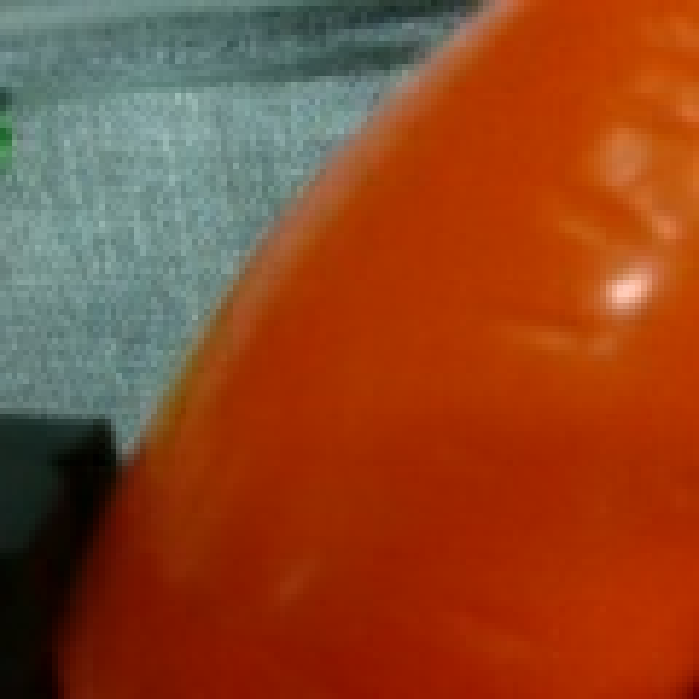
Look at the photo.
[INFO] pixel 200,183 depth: 7 inches
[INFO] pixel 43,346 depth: 7 inches
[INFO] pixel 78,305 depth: 7 inches
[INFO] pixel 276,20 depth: 5 inches
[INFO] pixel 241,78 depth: 7 inches
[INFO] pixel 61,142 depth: 7 inches
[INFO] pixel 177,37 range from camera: 5 inches
